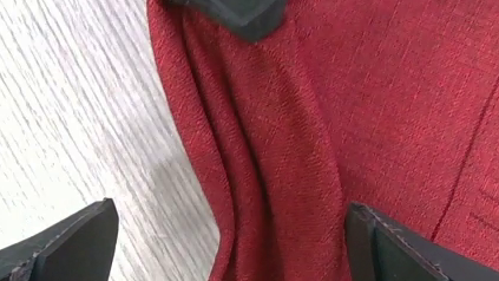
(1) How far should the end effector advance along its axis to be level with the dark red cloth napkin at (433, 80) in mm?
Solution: approximately 57 millimetres
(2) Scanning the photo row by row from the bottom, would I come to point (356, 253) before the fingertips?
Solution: yes
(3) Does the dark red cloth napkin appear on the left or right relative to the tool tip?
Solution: right
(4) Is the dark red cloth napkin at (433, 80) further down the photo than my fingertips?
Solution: no
